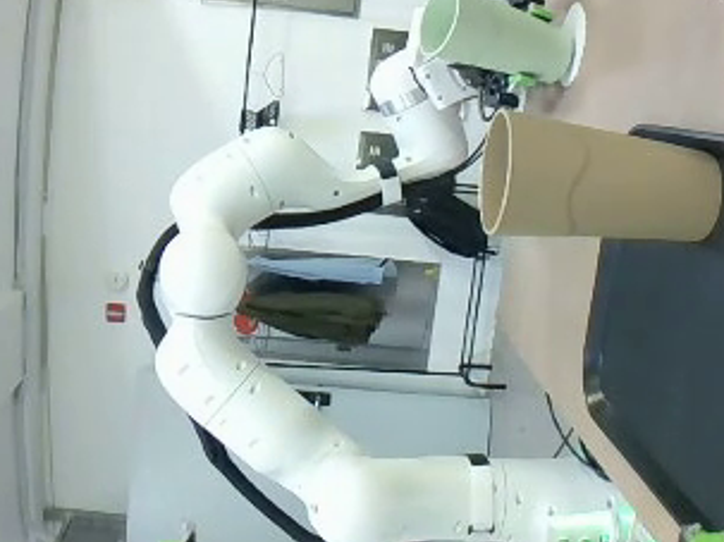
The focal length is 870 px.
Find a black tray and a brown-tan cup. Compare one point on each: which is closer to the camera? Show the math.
Black tray: pixel (696, 349), depth ≈ 60.1 cm
Brown-tan cup: pixel (557, 177), depth ≈ 54.6 cm
Compare the depths: 54.6 < 60.1
Closer to the camera: brown-tan cup
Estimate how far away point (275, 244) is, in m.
4.295
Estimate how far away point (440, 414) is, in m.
4.554
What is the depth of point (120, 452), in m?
4.597
